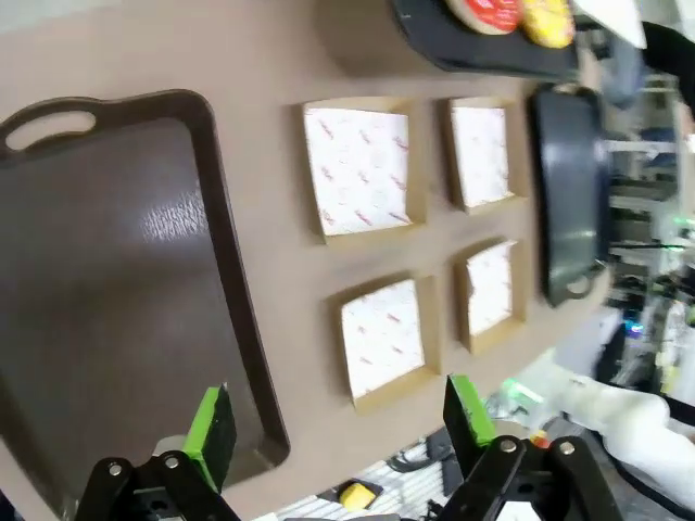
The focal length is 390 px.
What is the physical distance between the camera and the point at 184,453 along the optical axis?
0.299ft

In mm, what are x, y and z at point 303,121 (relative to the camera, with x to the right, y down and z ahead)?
(-42, -142, 368)

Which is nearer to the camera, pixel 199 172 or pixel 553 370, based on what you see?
pixel 199 172

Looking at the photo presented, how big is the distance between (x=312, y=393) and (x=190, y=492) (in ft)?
1.177

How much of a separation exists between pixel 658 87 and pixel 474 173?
12.689ft

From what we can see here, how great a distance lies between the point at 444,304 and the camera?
1.658ft

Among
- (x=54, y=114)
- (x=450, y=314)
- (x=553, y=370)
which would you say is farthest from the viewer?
(x=553, y=370)

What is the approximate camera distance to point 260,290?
375mm

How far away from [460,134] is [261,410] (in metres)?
0.410

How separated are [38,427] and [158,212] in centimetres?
24.7

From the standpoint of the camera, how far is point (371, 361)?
0.460 metres

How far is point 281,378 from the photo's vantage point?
1.322ft

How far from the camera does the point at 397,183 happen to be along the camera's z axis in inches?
17.19

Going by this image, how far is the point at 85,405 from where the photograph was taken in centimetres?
29.7

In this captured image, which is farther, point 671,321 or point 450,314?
point 671,321

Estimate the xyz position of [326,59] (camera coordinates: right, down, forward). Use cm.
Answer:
(-2.0, -21.3, 36.8)

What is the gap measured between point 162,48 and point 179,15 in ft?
0.122

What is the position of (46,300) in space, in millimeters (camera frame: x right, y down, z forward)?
(-259, 30, 268)

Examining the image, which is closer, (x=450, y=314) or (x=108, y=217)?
(x=108, y=217)

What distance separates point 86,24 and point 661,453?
3.643 ft

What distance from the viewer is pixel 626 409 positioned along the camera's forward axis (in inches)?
25.96

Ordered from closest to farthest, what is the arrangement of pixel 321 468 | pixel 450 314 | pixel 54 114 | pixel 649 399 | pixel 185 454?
pixel 185 454 < pixel 54 114 < pixel 321 468 < pixel 450 314 < pixel 649 399

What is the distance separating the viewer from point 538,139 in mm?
556
